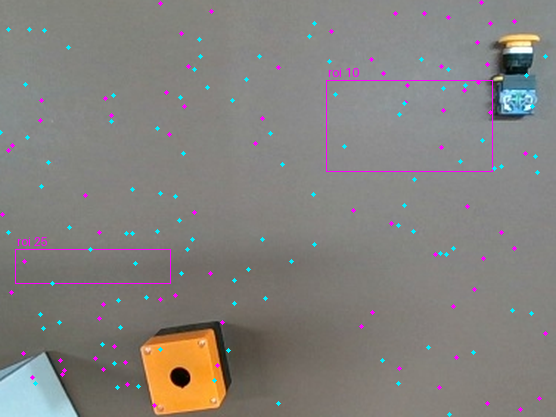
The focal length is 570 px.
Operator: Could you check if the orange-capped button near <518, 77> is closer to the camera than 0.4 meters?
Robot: No
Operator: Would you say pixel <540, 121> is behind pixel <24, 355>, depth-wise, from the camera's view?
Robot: No
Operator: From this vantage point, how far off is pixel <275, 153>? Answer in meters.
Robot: 0.620 meters
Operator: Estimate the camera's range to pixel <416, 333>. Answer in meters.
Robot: 0.618 meters
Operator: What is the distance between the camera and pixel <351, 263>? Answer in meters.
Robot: 0.620 meters
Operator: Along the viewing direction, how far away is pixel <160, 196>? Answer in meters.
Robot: 0.641 meters
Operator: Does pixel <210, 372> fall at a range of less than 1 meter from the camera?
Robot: Yes
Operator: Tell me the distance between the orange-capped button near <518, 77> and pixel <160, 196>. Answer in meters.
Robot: 0.393 meters
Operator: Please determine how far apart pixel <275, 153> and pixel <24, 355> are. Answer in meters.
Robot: 0.381 meters
